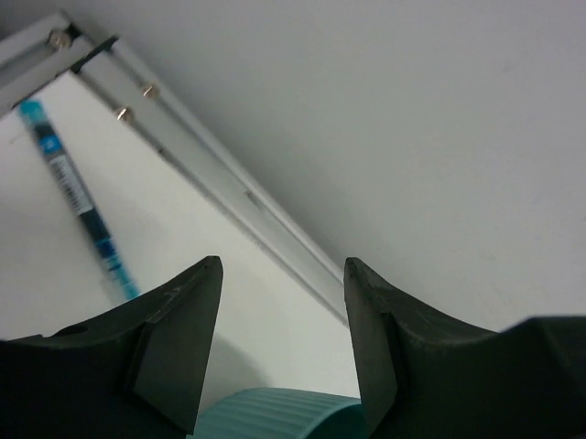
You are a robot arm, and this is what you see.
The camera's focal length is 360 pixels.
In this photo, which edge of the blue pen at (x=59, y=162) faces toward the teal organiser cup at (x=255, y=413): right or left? Right.
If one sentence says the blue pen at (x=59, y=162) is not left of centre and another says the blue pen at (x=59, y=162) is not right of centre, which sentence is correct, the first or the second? The second.
